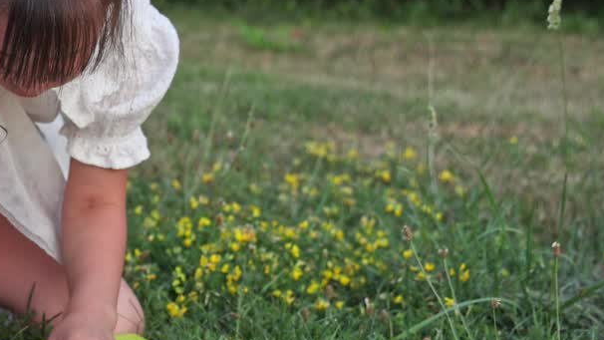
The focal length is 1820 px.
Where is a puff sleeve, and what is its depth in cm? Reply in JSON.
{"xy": [122, 90], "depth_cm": 159.3}
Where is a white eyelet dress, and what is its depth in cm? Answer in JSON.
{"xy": [0, 122], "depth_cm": 166.3}
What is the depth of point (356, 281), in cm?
171.8
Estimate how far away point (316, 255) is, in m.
1.77
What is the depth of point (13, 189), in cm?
167.2
